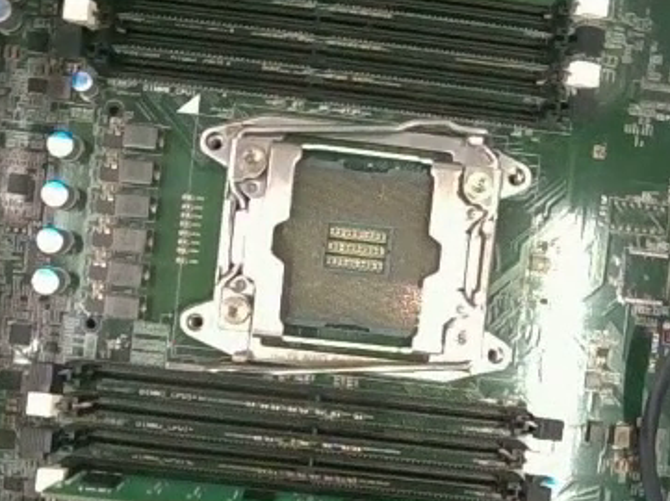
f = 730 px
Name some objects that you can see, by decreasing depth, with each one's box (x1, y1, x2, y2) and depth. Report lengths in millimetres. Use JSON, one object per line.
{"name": "silver CPU socket", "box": [180, 117, 533, 380], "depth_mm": 225}
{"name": "cylindrical capacitor", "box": [35, 226, 76, 256], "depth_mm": 219}
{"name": "cylindrical capacitor", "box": [32, 267, 72, 297], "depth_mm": 218}
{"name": "cylindrical capacitor", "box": [39, 178, 80, 210], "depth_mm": 218}
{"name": "cylindrical capacitor", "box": [45, 128, 84, 161], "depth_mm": 218}

